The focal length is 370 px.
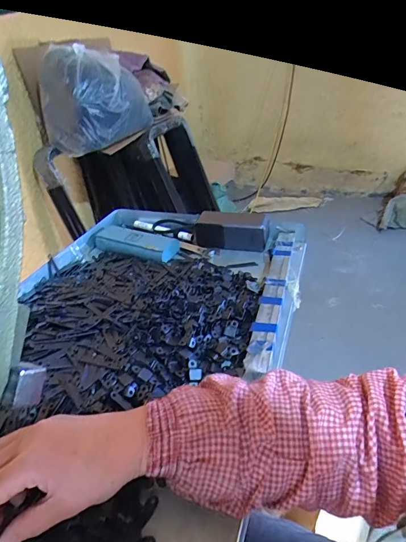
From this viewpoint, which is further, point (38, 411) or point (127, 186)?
point (127, 186)

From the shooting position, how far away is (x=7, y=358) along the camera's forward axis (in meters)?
0.19

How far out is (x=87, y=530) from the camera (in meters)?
0.30

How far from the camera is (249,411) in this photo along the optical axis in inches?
12.22

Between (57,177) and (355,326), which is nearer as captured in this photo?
(57,177)

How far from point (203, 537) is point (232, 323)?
24.2 cm

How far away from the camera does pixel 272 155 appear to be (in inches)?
93.07

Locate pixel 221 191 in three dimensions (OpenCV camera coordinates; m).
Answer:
(0.094, -0.402, 1.877)

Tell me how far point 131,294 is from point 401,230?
7.136 ft

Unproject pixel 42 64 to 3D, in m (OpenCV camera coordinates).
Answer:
(-0.546, -0.703, 1.264)

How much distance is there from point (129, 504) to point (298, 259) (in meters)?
0.44

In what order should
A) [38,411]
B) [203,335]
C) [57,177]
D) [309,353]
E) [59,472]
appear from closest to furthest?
[59,472], [38,411], [203,335], [57,177], [309,353]

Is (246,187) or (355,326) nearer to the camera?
(355,326)

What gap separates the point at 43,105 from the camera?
4.351ft

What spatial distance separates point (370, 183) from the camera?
2.60 metres

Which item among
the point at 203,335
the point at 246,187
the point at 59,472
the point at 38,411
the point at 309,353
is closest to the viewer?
the point at 59,472

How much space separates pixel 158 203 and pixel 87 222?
350 millimetres

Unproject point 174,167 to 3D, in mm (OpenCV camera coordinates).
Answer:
(-140, -517, 1847)

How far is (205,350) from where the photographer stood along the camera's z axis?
45.4 centimetres

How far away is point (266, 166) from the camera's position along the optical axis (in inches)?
95.83

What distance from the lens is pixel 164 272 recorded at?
0.62m

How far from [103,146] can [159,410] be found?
3.856 ft

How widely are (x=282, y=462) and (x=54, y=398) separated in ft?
0.81
